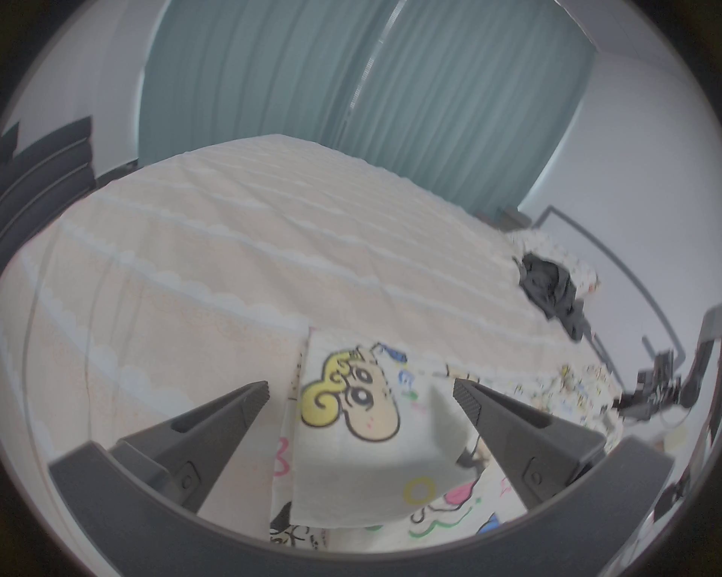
greater camera distance (the spot at pixel (529, 268), the spot at pixel (431, 349)): the spot at pixel (529, 268)
depth at the spot at pixel (441, 350): 16.5 centimeters
the spot at pixel (449, 193) observed depth: 136.6 centimeters
closest to lens, the spot at pixel (287, 132) or the spot at pixel (493, 218): the spot at pixel (287, 132)
the spot at pixel (375, 147) depth from viewpoint: 111.5 centimeters
distance from the spot at pixel (493, 218) to the spot at pixel (431, 349): 196.9 centimeters
